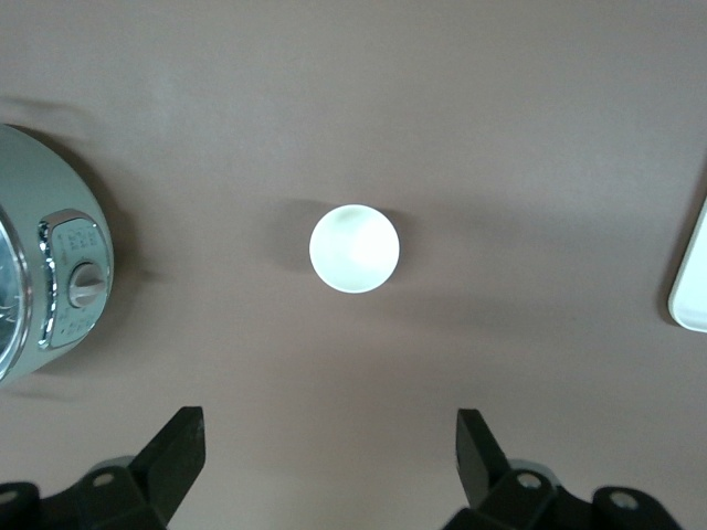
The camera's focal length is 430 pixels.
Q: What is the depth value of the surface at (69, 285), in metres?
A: About 0.352m
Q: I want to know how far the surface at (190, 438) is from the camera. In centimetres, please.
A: About 14.0cm
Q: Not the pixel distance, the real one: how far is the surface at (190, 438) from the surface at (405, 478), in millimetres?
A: About 440mm
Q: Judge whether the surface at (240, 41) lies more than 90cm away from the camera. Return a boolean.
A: False
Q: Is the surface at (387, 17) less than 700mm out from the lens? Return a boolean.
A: True
